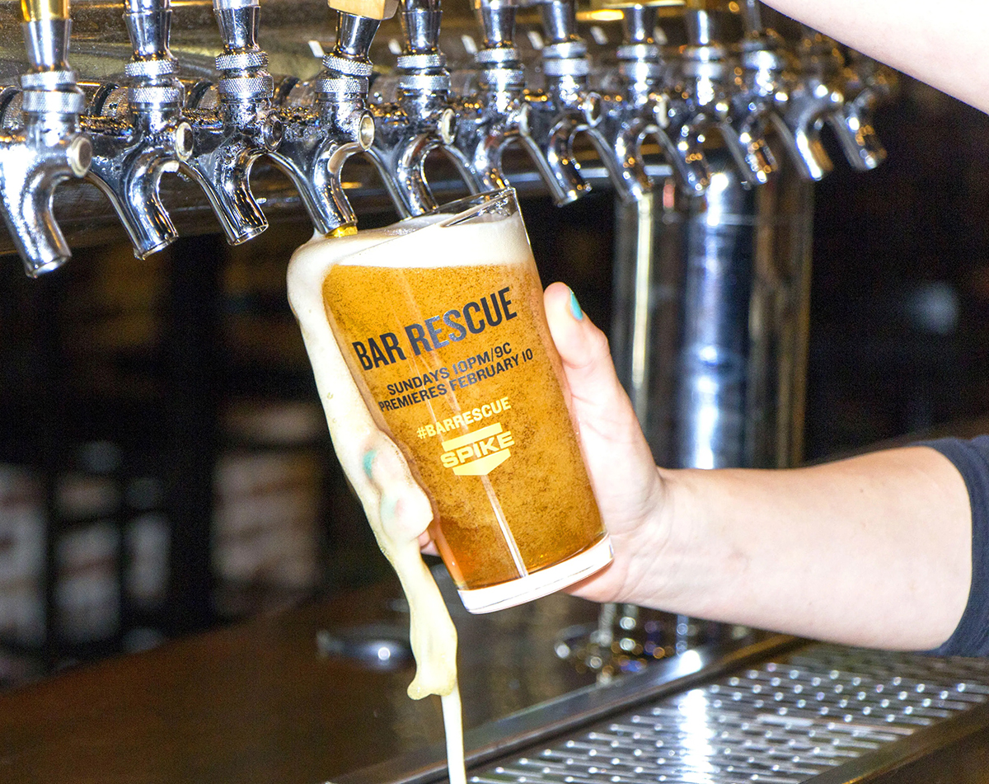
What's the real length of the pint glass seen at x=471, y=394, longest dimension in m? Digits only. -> 0.146
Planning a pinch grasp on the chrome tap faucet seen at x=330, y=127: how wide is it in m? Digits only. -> 0.036
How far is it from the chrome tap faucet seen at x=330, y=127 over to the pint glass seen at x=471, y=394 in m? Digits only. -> 0.124
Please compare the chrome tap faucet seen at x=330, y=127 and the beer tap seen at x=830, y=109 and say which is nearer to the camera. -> chrome tap faucet
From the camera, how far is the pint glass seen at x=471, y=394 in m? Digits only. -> 0.686
